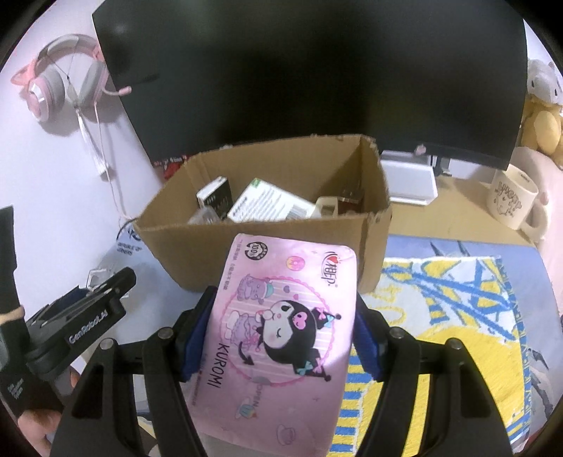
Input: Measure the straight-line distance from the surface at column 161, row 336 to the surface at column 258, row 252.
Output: 6.1 centimetres
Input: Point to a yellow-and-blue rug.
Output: column 457, row 316
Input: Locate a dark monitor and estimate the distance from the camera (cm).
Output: column 310, row 70, 18.8 centimetres
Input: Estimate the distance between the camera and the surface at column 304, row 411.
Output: 6.3 centimetres
